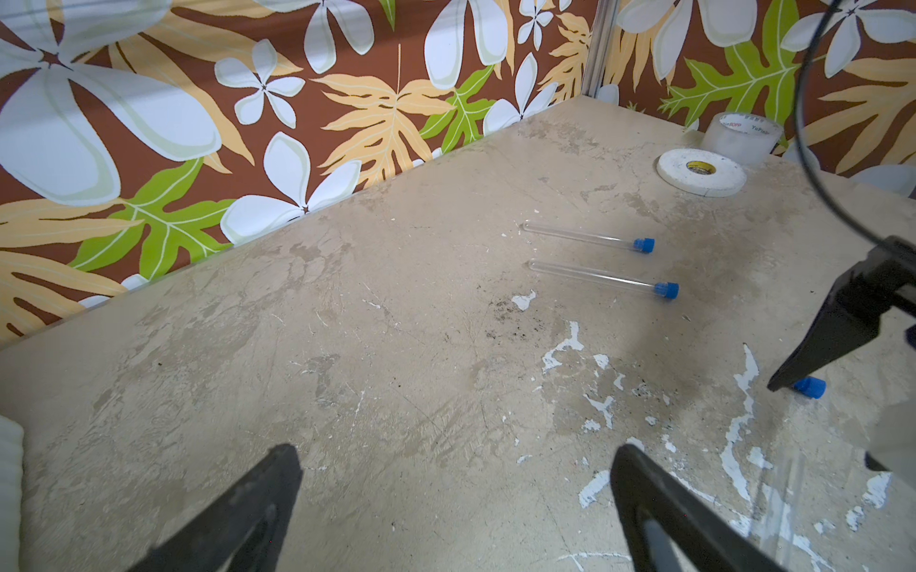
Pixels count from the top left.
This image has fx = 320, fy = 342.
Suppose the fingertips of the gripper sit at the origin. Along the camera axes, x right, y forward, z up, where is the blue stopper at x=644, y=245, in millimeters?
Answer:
(233, 303, 93)
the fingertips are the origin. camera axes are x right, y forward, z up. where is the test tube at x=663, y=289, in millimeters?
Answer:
(226, 255, 43)
